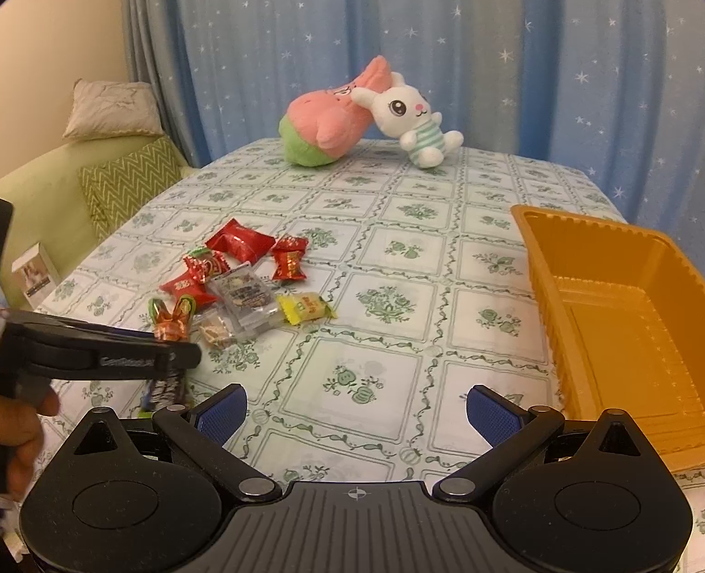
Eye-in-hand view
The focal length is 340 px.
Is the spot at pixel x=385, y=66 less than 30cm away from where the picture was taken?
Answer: No.
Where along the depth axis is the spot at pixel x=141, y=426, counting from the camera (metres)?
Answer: About 0.075m.
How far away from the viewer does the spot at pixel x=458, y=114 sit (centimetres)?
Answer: About 75.1cm.
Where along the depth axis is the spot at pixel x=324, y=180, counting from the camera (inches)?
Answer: About 20.8in.
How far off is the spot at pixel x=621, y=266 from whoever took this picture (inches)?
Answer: About 11.6in.
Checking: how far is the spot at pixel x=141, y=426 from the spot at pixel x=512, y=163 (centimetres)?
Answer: About 72.4cm.
